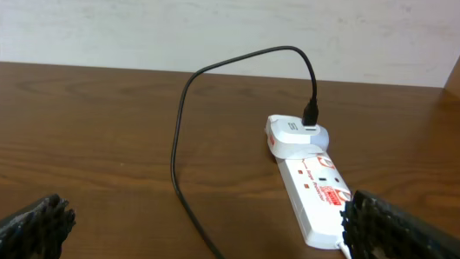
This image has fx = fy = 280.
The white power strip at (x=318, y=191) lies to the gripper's right.
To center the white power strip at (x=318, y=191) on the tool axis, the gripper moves 124 millimeters to the right and 126 millimeters down.
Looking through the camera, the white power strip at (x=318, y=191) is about 299 millimeters away.
